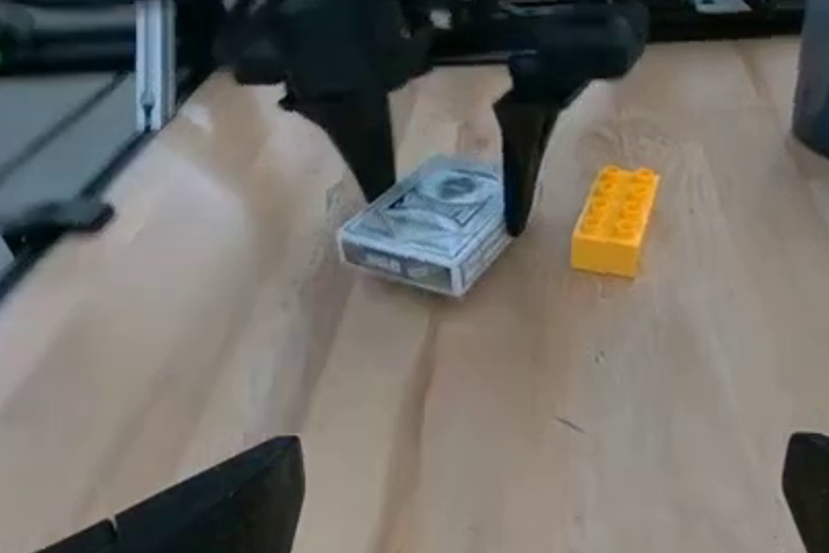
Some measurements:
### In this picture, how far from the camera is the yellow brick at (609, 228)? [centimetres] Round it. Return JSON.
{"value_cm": 31}

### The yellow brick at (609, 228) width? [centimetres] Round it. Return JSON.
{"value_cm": 3}

